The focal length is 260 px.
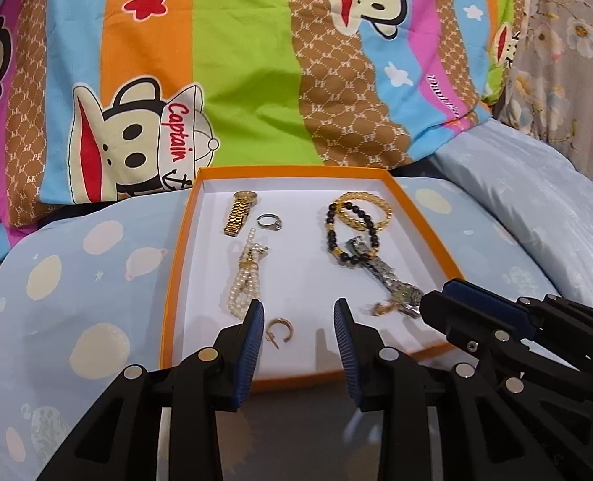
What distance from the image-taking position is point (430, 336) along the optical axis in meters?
0.164

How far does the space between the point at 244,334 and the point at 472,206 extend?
351mm

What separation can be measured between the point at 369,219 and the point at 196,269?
0.512ft

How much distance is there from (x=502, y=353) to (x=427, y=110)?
0.445m

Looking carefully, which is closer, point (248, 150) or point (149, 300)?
point (149, 300)

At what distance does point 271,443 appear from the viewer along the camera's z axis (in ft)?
0.355

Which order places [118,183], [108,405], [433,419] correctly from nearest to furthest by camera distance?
1. [108,405]
2. [433,419]
3. [118,183]

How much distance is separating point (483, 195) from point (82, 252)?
0.488 meters

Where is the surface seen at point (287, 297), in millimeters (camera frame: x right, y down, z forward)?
(-7, 41, 182)

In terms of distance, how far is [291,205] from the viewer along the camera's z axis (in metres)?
0.255

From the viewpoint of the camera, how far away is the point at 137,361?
13.0 cm

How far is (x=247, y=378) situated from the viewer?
81 millimetres

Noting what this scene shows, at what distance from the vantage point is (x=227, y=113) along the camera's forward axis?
30.5 centimetres

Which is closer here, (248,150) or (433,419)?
(433,419)

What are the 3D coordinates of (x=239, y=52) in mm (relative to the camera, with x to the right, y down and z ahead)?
(-78, -253, 276)

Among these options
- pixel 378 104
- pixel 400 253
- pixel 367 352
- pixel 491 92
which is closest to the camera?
pixel 367 352

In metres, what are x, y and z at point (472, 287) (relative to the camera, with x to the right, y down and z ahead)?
(0.092, 0.025, 0.112)

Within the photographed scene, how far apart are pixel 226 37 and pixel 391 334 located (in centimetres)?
39.5

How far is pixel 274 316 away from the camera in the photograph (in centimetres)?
16.9

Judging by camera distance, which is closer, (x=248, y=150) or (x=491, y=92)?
(x=248, y=150)

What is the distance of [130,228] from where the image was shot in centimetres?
21.1

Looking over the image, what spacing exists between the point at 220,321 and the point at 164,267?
6.7 cm

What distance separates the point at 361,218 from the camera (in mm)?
249
